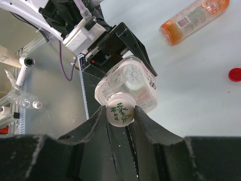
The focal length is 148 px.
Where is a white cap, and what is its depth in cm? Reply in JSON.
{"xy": [120, 112], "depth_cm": 14.2}
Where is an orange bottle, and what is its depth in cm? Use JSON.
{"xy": [192, 17], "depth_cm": 39.0}
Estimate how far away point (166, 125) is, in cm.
38.3
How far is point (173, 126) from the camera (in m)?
0.38
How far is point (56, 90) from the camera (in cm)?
62.4
